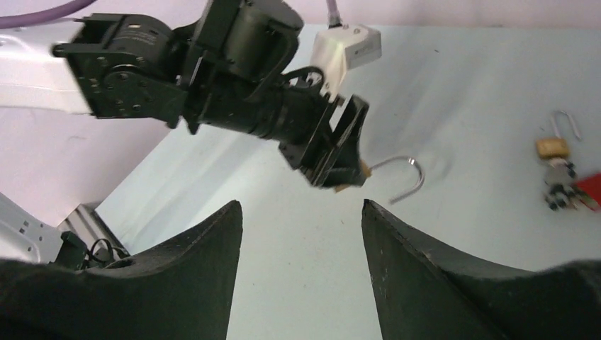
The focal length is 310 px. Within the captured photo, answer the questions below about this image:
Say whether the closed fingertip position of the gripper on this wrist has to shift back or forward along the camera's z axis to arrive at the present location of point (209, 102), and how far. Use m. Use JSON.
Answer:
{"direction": "forward", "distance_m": 0.094}

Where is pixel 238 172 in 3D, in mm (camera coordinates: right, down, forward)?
(-124, 2, 587)

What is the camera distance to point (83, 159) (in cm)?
71.2

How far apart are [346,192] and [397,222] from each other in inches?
13.91

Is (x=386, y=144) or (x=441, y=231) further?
(x=386, y=144)

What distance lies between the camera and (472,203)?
0.383 m

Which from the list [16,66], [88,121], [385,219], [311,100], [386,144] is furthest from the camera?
[88,121]

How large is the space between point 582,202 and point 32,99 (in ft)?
1.721

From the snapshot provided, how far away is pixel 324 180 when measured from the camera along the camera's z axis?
325 mm

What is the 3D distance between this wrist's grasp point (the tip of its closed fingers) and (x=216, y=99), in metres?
0.140

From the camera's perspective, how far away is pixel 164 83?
8.65 inches

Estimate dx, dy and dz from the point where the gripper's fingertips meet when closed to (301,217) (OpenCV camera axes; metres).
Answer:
(-0.002, 0.055, 0.320)

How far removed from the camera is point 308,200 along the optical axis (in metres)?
0.482

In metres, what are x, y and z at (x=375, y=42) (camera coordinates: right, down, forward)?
(0.067, -0.119, 0.281)

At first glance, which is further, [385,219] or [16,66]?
[16,66]

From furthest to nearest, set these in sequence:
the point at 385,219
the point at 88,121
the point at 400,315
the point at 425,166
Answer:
1. the point at 88,121
2. the point at 425,166
3. the point at 385,219
4. the point at 400,315

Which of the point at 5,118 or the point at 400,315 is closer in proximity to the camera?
the point at 400,315

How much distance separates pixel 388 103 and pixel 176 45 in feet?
1.287

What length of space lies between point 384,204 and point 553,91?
29.3 centimetres

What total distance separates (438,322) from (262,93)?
227 mm

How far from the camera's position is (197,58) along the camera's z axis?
223mm

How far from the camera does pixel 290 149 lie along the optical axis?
0.333 m

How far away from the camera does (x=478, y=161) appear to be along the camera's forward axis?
0.412m

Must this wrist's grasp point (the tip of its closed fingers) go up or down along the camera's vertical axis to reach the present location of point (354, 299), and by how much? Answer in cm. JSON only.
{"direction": "down", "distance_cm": 13.9}

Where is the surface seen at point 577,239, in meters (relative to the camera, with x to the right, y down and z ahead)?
(0.290, 0.072, 0.318)

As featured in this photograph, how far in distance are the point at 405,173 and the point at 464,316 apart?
1.332ft

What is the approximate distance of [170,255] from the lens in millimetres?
80
